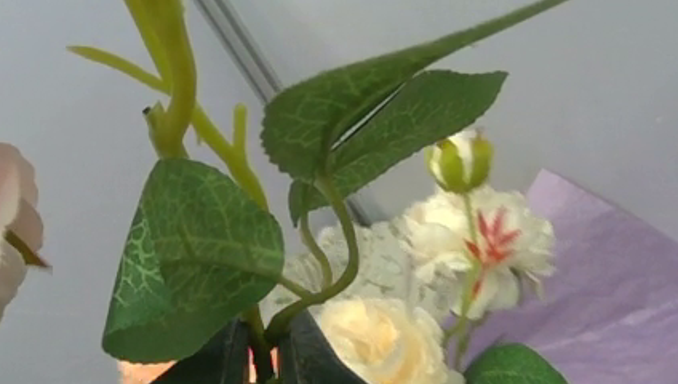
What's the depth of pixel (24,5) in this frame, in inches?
The scene depth at pixel (24,5) is 29.0 inches.

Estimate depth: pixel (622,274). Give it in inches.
In this image, the depth of pixel (622,274) is roughly 31.1 inches.

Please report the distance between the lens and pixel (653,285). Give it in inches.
The scene depth at pixel (653,285) is 31.0 inches.

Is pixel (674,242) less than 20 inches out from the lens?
no

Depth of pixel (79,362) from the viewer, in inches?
The range from the camera to pixel (79,362) is 31.3 inches.

